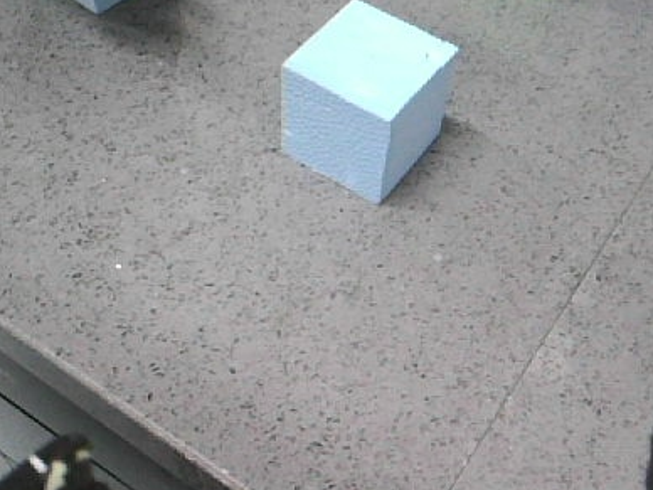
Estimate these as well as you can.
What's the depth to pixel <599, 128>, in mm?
446
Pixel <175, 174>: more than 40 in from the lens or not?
No.
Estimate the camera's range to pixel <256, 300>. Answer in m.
0.372
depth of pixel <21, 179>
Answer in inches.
16.1
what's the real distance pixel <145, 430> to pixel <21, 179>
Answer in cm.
14.7
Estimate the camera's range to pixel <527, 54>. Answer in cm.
48.1
